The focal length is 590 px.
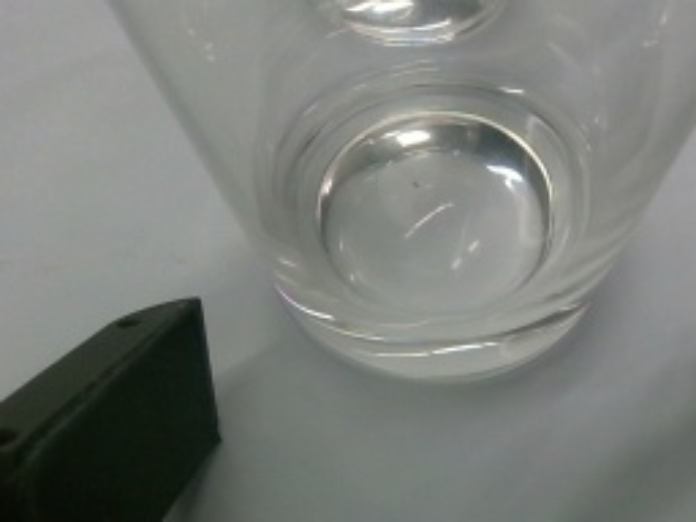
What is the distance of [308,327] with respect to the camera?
0.352 feet

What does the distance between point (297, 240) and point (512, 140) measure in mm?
51

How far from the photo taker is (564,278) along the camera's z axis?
105 millimetres

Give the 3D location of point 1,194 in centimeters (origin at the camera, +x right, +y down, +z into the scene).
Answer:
(-7.1, -1.4, 13.5)

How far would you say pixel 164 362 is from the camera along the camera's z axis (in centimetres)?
7.8

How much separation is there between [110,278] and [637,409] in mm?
99

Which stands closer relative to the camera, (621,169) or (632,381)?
(632,381)

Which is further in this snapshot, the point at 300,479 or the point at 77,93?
the point at 77,93

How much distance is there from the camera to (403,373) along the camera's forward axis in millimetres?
100

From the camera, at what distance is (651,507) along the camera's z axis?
0.276ft

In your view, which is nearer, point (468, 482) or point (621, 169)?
point (468, 482)

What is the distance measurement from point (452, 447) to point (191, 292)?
56 mm

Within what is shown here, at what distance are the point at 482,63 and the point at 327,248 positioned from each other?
6.3 centimetres

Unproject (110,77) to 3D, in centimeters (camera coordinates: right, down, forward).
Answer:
(-5.5, -4.3, 15.1)

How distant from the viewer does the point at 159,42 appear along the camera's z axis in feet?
0.485

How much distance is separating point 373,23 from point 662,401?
4.34 inches

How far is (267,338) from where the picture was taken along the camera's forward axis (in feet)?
0.357

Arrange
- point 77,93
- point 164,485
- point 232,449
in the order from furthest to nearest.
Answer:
point 77,93 → point 232,449 → point 164,485

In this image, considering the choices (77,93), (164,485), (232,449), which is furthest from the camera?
(77,93)

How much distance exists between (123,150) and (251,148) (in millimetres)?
29

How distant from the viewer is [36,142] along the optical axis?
5.58 inches

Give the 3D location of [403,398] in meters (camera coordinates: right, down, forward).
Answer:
(0.010, 0.023, 0.099)

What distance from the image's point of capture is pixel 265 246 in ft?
0.371
